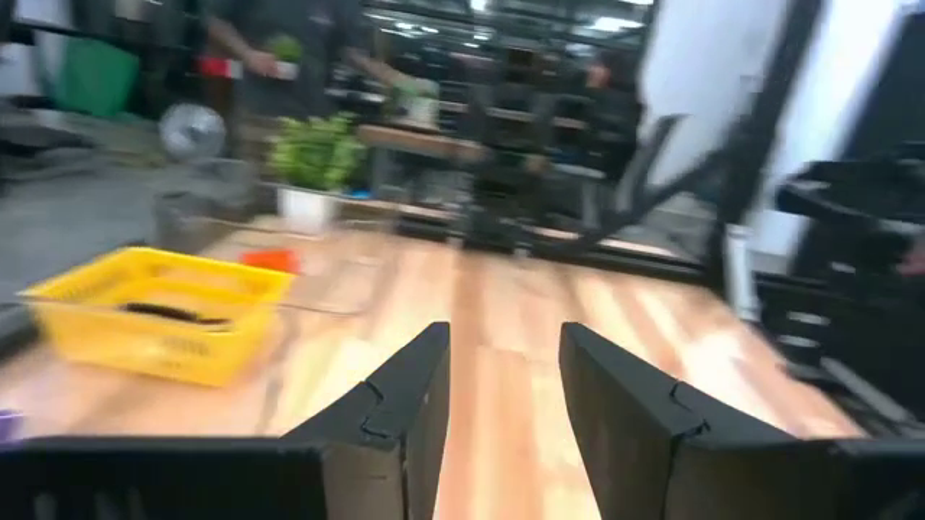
- tcp to the tray near (159, 344) along the approach axis, how far
Reply in plain English.
- Approx. 19.4 centimeters.
- Tell me which way, left or right, the TCP should go for the tray near (159, 344). Reply in plain English.
- Left, no doubt.
